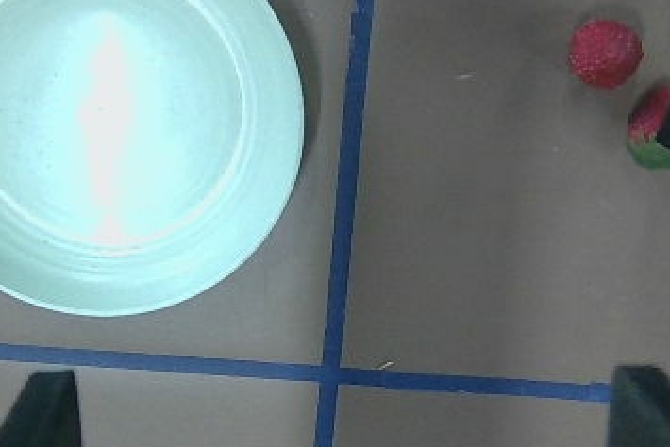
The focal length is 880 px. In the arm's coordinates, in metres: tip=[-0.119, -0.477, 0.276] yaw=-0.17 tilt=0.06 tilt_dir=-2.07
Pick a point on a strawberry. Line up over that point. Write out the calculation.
Strawberry: pixel (606, 49)
Where the gripper would land: (326, 103)
Gap right in the image ≈ 0.122 m
Gap up in the image ≈ 0.026 m
Image right, in the arm's axes = (cos(yaw), sin(yaw)) = (cos(-0.17), sin(-0.17)) = (0.986, -0.169)
Image up, in the arm's axes = (-sin(yaw), cos(yaw)) = (0.169, 0.986)
Move = gap right × image right + gap up × image up = 0.122 × (0.986, -0.169) + 0.026 × (0.169, 0.986) = (0.125, 0.005) m
Target = tip + move = (-0.119, -0.477) + (0.125, 0.005) = (0.006, -0.472) m
Distance to move = √(0.125² + 0.005²) = 0.125 m
Already lined up (within 0.02 m)? 0.125 ≥ 0.02, so no
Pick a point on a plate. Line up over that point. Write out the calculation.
Plate: pixel (89, 89)
Where the gripper would land: (326, 103)
Gap right in the image ≈ -0.112 m
Gap up in the image ≈ 0.009 m
Image right, in the arm's axes = (cos(yaw), sin(yaw)) = (cos(-0.17), sin(-0.17)) = (0.986, -0.169)
Image up, in the arm's axes = (-sin(yaw), cos(yaw)) = (0.169, 0.986)
Move = gap right × image right + gap up × image up = -0.112 × (0.986, -0.169) + 0.009 × (0.169, 0.986) = (-0.109, 0.028) m
Target = tip + move = (-0.119, -0.477) + (-0.109, 0.028) = (-0.228, -0.449) m
Distance to move = √((-0.109)² + 0.028²) = 0.113 m
Already lined up (within 0.02 m)? 0.113 ≥ 0.02, so no
